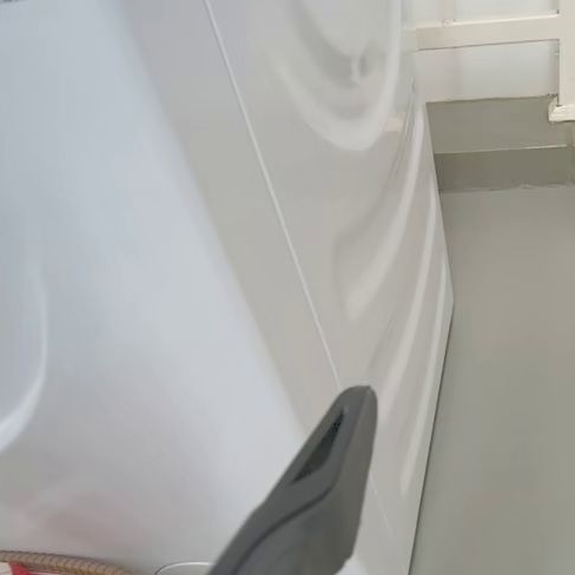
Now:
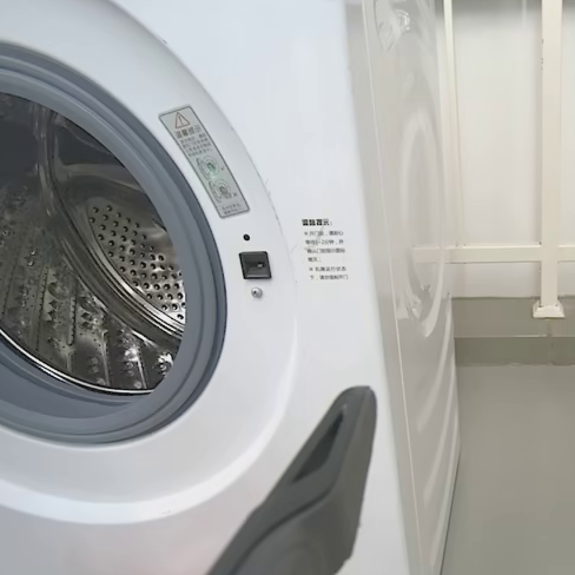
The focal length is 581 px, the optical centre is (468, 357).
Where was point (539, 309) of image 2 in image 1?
[556, 109]
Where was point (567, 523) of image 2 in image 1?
out of view
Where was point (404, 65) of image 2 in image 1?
out of view
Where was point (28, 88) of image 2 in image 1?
out of view
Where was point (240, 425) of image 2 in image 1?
[9, 336]
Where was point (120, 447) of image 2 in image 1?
out of view
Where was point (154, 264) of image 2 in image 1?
out of view
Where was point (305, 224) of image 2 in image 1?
out of view
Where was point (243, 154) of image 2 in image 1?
out of view
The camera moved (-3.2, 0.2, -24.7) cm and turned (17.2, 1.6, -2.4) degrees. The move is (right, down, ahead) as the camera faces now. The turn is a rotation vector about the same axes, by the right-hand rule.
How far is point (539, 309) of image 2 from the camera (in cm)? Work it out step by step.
Match in image 1: (556, 109)
Lens distortion: small
With the camera's turn undone = (556, 109) rotated by (-17.2, -1.6, 2.4) degrees = (539, 300)
Disparity in y = 300 - 309 = -9 px, too small to triangulate
Estimated depth: about 137.9 cm
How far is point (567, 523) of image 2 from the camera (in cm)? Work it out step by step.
Match in image 1: out of view, so can't triangulate
Estimated depth: about 83.7 cm
